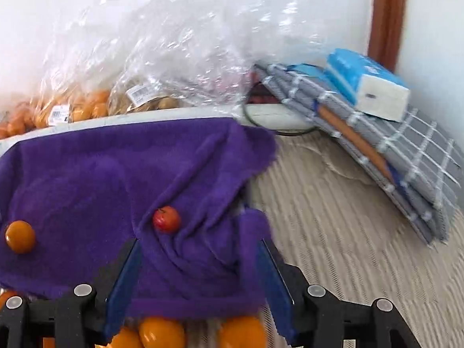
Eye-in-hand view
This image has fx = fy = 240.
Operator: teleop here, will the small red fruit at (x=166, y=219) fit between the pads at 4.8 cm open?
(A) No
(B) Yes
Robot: B
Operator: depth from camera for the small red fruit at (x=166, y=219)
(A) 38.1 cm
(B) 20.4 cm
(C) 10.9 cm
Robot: B
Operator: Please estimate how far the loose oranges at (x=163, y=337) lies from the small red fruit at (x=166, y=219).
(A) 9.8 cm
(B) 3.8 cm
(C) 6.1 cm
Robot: A
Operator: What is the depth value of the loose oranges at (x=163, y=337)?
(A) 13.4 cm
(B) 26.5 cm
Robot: A
